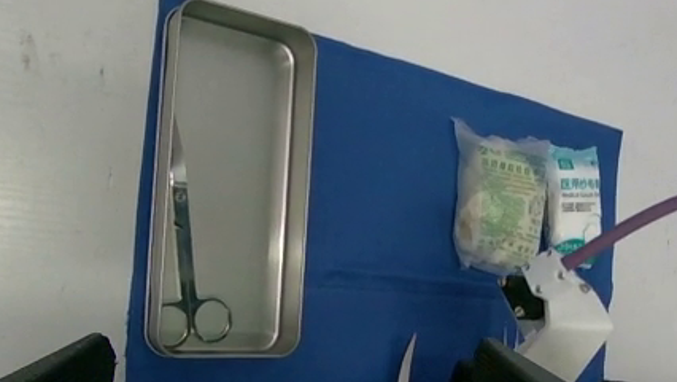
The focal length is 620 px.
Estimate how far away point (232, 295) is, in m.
0.388
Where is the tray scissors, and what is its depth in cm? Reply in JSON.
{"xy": [188, 304], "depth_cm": 37.3}
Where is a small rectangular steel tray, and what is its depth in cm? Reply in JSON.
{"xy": [239, 69], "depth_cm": 38.8}
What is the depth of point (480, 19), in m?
0.483
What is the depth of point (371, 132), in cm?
43.4
